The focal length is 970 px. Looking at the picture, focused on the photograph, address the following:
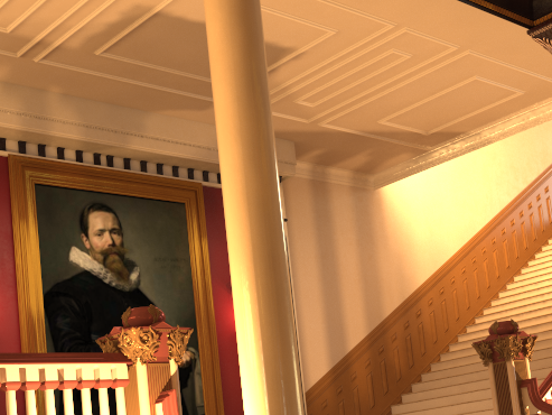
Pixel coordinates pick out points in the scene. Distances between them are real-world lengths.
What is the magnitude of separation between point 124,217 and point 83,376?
513 cm

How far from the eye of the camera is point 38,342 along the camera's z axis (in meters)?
9.99

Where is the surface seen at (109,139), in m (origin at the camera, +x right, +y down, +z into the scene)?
(-1.83, -0.72, 10.92)

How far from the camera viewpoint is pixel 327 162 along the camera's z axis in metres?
13.8

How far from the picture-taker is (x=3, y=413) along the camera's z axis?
9560 millimetres

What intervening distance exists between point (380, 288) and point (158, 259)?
412cm

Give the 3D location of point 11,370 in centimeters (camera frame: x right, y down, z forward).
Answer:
(-159, 99, 587)

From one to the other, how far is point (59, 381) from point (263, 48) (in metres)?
2.41

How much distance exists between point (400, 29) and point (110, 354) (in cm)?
512

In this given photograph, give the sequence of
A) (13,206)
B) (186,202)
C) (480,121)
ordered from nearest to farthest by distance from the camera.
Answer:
(13,206) < (186,202) < (480,121)

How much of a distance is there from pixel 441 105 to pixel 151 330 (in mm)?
6777

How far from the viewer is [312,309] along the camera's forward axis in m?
13.2

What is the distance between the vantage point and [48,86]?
10.4m

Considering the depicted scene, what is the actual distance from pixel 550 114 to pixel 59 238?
20.7ft

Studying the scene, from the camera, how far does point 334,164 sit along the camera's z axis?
1396cm

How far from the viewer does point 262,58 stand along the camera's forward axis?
6112 millimetres

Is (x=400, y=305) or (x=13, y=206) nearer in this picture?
(x=13, y=206)

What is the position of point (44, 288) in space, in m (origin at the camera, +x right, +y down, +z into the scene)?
(-2.41, 0.85, 10.25)

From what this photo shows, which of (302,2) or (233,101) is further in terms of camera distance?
(302,2)

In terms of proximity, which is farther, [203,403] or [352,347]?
[352,347]

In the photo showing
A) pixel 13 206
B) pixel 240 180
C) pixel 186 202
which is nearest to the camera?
pixel 240 180

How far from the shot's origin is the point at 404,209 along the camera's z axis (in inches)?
594

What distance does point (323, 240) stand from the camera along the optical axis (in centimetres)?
1367
